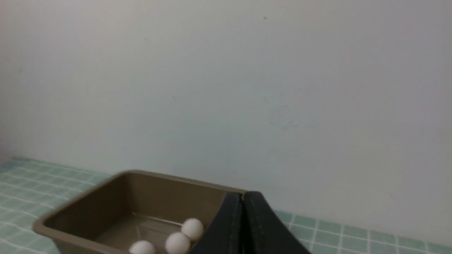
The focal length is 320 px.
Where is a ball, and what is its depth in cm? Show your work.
Position in the image: (178, 241)
Opposite edges: (165, 243), (190, 243)
Size in the image = 190 − 165 = 25 px
Real size ≈ 4.1 cm
Depth = focal length × real size / size in the image = 320 × 4.1 / 25 = 52.5 cm
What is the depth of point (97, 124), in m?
0.809
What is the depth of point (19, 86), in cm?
87.2
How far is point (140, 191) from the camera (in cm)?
66.2
